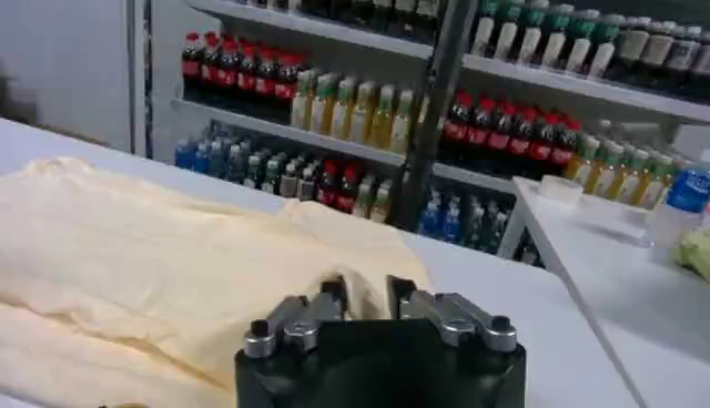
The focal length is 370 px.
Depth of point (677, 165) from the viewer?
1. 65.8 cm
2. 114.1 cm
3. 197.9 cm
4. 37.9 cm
2

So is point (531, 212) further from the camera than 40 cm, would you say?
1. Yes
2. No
1

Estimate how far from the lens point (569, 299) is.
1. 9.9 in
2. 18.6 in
2

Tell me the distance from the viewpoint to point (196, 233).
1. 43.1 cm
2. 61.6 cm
1

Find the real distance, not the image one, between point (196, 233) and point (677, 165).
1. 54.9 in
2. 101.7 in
1

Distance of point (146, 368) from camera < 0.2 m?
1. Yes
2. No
2

